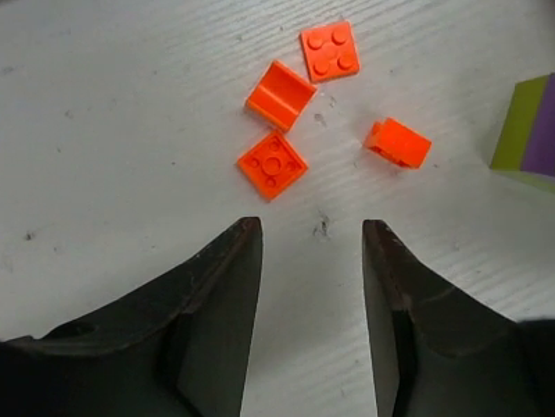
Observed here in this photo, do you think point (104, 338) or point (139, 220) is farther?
point (139, 220)

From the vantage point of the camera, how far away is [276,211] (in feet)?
0.566

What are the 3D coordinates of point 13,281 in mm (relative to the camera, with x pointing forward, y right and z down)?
(170, -77, 21)

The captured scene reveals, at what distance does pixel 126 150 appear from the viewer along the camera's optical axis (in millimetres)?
168

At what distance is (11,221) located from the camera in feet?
0.552

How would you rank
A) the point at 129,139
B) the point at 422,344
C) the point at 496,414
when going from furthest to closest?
the point at 129,139
the point at 422,344
the point at 496,414

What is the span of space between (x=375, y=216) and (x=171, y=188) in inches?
2.54

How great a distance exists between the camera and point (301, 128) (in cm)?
17.1

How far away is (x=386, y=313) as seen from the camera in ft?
0.313

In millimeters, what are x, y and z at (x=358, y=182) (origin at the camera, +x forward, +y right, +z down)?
(173, 26, -8)

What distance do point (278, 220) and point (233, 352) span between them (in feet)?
0.212

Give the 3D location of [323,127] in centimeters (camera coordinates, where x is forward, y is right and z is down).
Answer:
(17.1, 1.5, -2.6)

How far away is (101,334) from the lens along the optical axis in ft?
0.248

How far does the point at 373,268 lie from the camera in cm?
12.2

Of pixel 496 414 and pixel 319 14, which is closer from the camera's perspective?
pixel 496 414

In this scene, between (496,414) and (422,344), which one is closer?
(496,414)

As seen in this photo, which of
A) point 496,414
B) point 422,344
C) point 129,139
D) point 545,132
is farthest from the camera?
point 129,139

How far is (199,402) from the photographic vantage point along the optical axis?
0.282 ft

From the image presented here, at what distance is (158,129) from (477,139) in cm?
10.3

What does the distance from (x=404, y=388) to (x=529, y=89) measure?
0.410ft

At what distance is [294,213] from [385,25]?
0.067 meters

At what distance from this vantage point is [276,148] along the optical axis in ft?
0.554

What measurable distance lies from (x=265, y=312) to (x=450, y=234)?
0.214ft
